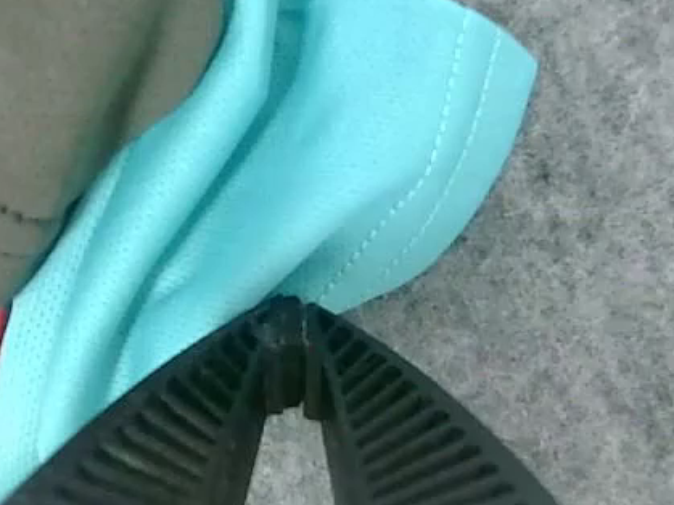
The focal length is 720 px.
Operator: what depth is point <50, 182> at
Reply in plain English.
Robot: 0.09 metres, roughly.
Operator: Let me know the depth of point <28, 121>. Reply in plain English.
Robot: About 0.09 metres.
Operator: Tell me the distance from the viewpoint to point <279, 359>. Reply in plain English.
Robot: The depth is 0.11 metres.
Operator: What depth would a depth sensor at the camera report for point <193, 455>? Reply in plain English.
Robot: Approximately 0.09 metres.
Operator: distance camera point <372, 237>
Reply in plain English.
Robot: That's 0.12 metres.
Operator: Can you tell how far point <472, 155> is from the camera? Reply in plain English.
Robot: I'd estimate 0.12 metres.
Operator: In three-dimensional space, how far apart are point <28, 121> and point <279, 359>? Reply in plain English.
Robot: I'd say 0.05 metres.
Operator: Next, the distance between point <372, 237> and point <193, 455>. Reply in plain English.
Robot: Around 0.05 metres, point to point.
